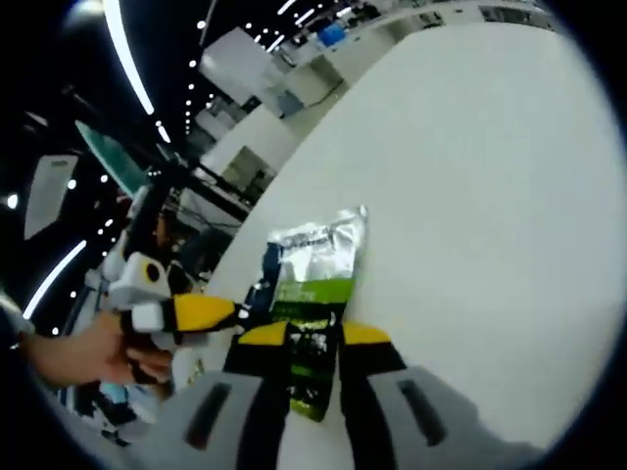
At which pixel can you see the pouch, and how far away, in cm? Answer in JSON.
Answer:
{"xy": [312, 269], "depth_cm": 16.3}

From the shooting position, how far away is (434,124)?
0.15 m

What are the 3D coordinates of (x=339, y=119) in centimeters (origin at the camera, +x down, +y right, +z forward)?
(-17.9, 3.9, 29.0)

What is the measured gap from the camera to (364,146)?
207 millimetres

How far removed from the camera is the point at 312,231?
188mm

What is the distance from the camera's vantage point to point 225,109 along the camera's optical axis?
3.95 metres

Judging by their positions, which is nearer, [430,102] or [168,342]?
[168,342]

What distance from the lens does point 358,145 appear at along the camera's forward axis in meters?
0.22

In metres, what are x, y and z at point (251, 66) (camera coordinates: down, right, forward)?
(-3.289, -1.256, 2.906)

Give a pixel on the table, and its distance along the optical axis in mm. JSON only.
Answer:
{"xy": [470, 176], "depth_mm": 109}

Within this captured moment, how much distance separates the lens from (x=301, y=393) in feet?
0.35

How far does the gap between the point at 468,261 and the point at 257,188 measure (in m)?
1.94

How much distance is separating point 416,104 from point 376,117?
5.7cm

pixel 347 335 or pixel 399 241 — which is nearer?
pixel 347 335

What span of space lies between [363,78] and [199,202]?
1466mm

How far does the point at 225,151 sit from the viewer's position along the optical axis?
1509 millimetres

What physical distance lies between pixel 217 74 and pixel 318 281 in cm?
471.1

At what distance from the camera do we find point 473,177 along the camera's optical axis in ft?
0.35

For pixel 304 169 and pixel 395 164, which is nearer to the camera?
pixel 395 164
